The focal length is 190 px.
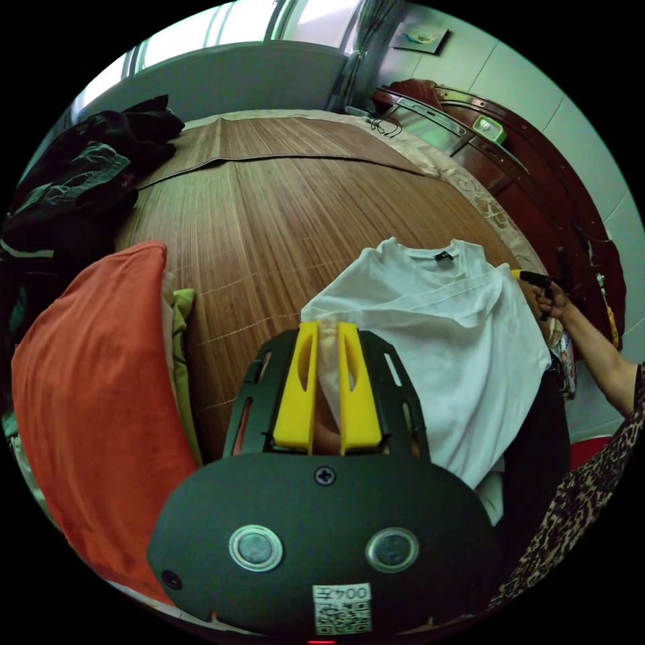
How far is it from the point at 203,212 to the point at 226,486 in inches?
16.60

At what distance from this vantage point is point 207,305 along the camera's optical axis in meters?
0.231

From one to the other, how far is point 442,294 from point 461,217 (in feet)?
1.651

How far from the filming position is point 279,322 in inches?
9.44

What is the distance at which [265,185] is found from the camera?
347mm

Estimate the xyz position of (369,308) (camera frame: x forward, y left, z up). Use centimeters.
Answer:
(26.7, -6.6, 2.9)

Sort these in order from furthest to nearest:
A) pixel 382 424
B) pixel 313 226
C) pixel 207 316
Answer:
pixel 313 226 → pixel 207 316 → pixel 382 424

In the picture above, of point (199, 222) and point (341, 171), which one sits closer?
point (199, 222)

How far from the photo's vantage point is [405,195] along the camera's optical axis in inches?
18.37

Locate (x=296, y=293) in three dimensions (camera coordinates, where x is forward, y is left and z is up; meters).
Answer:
(0.263, 0.039, 0.049)

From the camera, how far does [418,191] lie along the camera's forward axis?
1.681ft

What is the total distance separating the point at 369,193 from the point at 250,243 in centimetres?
35.2

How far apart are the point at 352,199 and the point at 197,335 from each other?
1.404ft

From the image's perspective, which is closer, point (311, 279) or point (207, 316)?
point (207, 316)

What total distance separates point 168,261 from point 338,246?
29.7 centimetres

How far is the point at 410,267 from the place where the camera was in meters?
0.335

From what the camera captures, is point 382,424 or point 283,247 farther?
point 283,247

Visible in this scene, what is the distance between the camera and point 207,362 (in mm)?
206

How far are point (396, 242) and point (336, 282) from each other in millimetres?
181

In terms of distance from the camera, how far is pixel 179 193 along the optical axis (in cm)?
29.4

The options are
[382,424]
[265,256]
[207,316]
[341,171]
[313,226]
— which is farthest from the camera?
[341,171]

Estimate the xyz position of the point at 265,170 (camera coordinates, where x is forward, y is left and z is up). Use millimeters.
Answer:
(371, 151, 403)

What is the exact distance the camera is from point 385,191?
44.4cm
